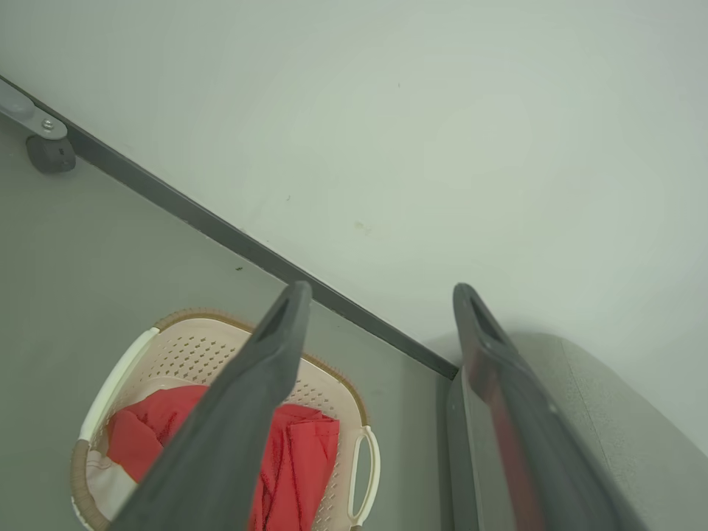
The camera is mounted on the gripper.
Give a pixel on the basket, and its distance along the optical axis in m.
(x=200, y=344), 0.443 m
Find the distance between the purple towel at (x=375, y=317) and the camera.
not found
